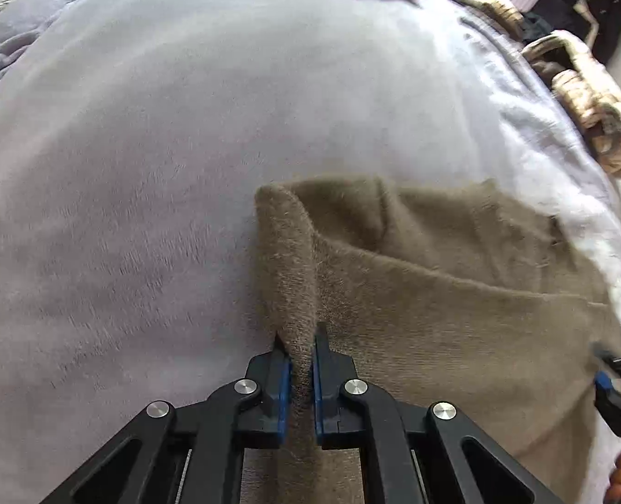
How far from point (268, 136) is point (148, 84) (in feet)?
0.336

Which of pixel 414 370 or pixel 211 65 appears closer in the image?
pixel 414 370

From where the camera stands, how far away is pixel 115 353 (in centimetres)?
10.7

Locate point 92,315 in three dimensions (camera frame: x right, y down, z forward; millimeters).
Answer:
(-107, 31, 106)

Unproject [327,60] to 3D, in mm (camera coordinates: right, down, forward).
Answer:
(16, -164, 203)

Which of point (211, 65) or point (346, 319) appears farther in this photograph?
point (211, 65)

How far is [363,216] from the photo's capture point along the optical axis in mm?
156

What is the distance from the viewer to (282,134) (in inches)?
6.50

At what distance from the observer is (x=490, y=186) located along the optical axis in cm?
20.4

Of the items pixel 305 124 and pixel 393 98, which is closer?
pixel 305 124

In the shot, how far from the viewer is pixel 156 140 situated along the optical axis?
0.468 feet

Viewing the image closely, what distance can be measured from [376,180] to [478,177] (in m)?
0.117

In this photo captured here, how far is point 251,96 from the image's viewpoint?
16.9 cm

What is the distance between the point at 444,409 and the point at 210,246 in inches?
4.79

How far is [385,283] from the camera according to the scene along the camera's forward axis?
147 mm

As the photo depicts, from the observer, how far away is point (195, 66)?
0.166 m

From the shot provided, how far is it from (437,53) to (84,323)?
0.444 m

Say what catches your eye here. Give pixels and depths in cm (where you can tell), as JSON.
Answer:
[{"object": "beige patterned garment", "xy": [594, 100]}, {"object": "pale lilac fleece blanket", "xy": [139, 174], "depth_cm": 13.5}, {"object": "tan knit sweater", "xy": [461, 293], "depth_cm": 15.6}]
